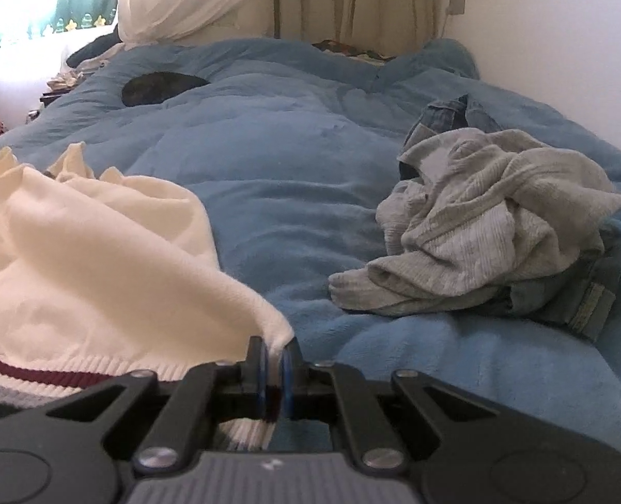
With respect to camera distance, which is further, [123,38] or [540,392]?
[123,38]

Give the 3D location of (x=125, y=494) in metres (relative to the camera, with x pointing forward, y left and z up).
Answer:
(0.045, 0.027, -0.037)

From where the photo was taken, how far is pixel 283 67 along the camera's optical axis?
4.090 feet

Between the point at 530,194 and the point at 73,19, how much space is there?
224.2 centimetres

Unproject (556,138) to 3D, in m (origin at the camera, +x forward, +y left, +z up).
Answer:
(0.646, -0.504, 0.229)

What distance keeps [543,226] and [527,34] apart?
1.05 m

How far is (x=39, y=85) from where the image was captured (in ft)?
5.73

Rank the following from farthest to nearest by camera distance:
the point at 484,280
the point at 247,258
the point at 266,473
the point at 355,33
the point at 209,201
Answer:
1. the point at 355,33
2. the point at 209,201
3. the point at 247,258
4. the point at 484,280
5. the point at 266,473

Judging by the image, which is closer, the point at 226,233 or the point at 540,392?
the point at 540,392

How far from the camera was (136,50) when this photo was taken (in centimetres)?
138.9

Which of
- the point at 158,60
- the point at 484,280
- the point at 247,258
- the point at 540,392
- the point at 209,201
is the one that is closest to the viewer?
the point at 540,392

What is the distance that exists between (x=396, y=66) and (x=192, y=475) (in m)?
1.53

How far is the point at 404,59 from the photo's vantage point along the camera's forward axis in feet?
4.37

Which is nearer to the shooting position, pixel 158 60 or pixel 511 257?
pixel 511 257

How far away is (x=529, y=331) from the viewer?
208 mm

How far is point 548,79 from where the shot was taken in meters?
0.83

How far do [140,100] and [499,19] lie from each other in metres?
1.20

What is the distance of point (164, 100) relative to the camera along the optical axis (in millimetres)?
1034

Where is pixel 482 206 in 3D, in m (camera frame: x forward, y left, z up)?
(0.232, -0.112, 0.030)

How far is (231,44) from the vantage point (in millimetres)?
1380

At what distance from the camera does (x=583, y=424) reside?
155mm

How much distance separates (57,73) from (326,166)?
80.14 inches

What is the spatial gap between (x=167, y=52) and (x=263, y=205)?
1448mm
